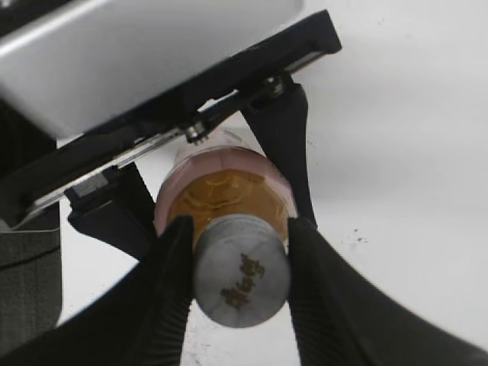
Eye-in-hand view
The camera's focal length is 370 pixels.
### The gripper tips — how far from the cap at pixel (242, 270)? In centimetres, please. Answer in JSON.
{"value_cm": 1.7}

